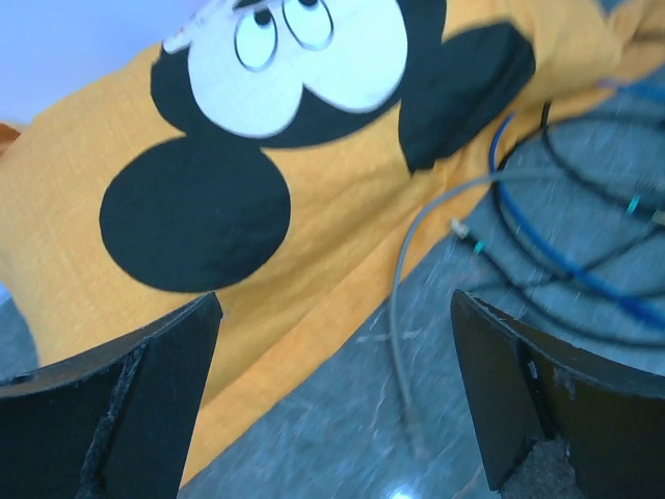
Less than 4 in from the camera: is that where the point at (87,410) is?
Yes

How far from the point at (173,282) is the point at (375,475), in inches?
9.2 in

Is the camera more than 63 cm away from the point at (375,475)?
No

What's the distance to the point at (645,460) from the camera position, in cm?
5.7 cm

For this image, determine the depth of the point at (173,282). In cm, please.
32.0 cm

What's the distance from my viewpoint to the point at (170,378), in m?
0.107 m

